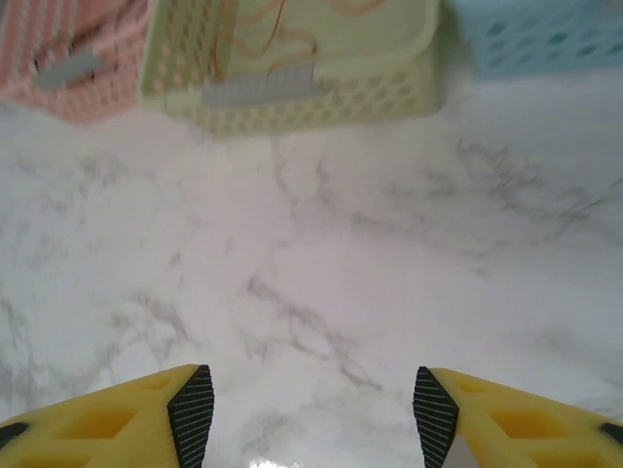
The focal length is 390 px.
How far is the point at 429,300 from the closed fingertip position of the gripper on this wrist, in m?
0.164

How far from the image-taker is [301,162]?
11.92 inches

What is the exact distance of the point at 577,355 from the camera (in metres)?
0.202

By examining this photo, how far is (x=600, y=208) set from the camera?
0.212m

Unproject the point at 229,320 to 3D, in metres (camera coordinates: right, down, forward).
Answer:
(-0.064, 0.065, 0.299)

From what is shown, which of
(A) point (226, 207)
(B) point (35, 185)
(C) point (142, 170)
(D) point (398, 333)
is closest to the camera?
(D) point (398, 333)

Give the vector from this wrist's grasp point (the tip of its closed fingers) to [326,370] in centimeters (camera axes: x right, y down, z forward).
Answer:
(1.0, 5.4, 16.5)

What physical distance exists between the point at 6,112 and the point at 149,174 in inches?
12.72

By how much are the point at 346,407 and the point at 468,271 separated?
0.381 feet

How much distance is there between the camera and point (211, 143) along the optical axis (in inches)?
13.72

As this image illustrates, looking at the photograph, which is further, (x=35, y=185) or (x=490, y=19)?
(x=35, y=185)

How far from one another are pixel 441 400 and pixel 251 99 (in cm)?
20.7

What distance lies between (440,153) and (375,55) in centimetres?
8.8

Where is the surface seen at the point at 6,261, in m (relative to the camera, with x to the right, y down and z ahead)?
(-0.359, 0.029, 0.448)

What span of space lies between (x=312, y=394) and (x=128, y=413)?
204mm

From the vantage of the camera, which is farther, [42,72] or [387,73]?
[42,72]

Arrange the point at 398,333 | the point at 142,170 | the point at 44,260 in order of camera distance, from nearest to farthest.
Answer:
1. the point at 398,333
2. the point at 142,170
3. the point at 44,260

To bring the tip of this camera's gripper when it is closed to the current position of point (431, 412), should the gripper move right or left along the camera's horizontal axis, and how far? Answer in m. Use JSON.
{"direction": "right", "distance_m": 0.025}

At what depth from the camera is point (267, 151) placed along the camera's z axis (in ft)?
1.048

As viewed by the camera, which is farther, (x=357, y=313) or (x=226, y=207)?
(x=226, y=207)

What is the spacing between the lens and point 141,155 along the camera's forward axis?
386 mm

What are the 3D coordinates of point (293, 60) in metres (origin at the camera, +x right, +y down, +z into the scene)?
(-0.015, -0.148, 0.322)

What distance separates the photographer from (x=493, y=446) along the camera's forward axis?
0.192 feet

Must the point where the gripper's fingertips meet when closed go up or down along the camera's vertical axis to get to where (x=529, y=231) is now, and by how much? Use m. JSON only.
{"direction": "up", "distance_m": 0.039}

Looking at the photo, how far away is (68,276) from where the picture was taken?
1.292 ft

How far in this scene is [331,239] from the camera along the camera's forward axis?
0.277 metres

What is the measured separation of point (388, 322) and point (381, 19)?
227mm
